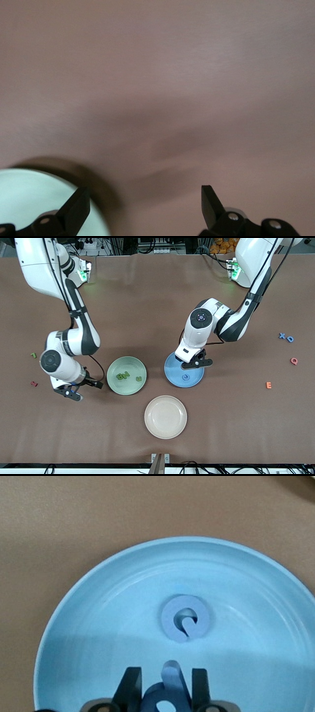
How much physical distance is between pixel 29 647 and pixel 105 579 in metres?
0.08

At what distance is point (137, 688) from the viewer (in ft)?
0.50

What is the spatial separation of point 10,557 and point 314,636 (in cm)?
21.5

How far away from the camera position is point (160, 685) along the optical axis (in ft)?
0.51

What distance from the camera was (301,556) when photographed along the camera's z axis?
21.6 centimetres

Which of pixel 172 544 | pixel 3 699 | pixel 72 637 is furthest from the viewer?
pixel 3 699

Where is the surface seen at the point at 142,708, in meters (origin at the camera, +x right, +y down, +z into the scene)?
(-0.007, 0.053, 0.152)

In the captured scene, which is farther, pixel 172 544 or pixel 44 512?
pixel 44 512

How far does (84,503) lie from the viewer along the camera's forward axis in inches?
8.83

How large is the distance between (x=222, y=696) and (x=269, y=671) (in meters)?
0.04

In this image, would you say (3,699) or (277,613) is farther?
(3,699)

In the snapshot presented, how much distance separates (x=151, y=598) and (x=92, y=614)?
41mm

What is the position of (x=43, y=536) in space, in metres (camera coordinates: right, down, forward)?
(-0.079, -0.041, 0.230)

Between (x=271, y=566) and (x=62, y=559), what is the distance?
142 mm

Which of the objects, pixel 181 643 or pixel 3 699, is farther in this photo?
pixel 3 699

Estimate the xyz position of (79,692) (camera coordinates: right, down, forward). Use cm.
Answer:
(-5.3, 6.8, 23.0)

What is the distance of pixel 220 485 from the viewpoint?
0.21 metres

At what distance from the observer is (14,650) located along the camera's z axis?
0.794ft

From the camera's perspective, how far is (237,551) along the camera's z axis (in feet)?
0.64

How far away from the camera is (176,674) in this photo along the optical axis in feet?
0.49

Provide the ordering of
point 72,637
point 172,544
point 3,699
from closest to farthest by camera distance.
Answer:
1. point 172,544
2. point 72,637
3. point 3,699

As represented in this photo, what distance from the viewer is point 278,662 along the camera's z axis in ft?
0.72

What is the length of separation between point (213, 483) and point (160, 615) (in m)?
0.10
